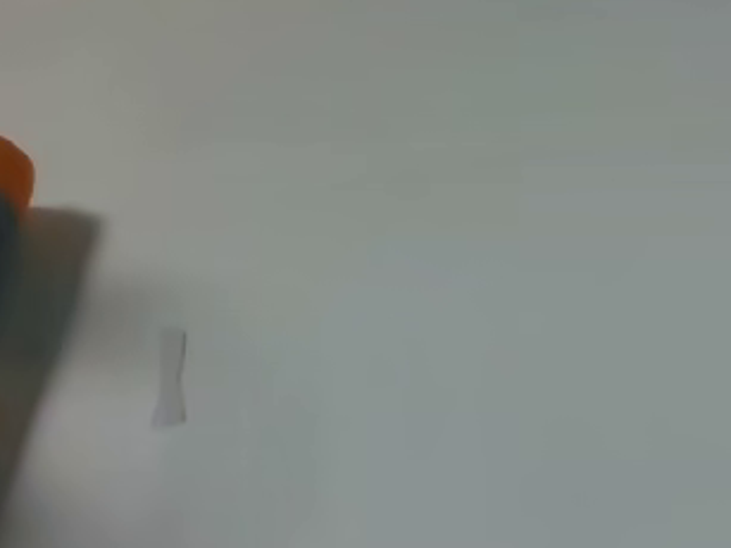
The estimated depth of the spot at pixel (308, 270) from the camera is 50.8 centimetres.
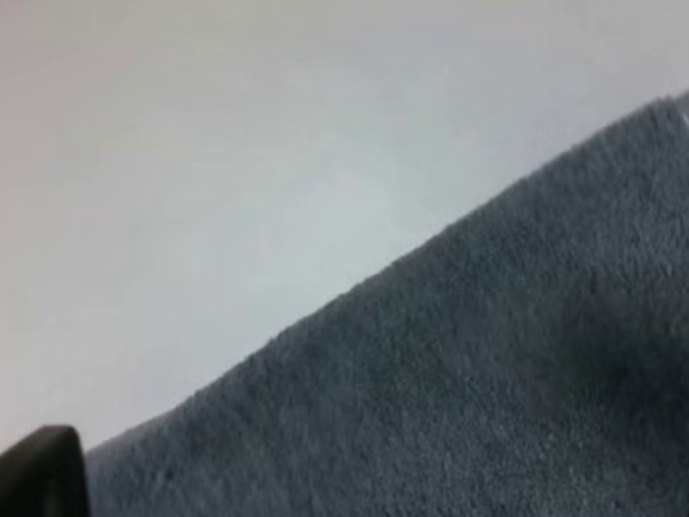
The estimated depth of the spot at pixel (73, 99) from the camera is 26.3 centimetres.
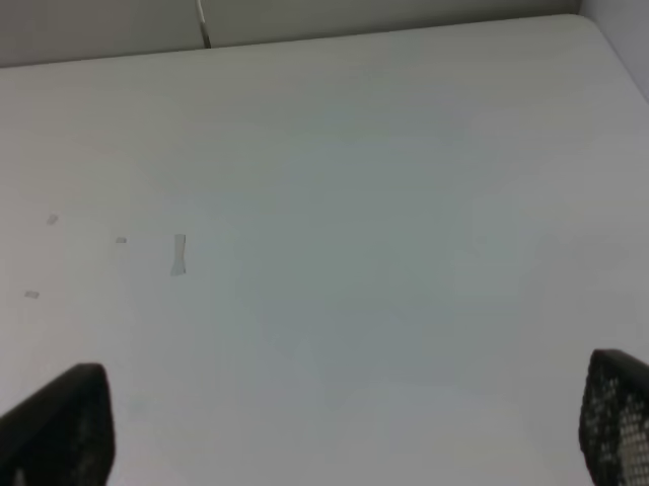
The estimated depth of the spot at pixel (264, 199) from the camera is 50.7 centimetres.
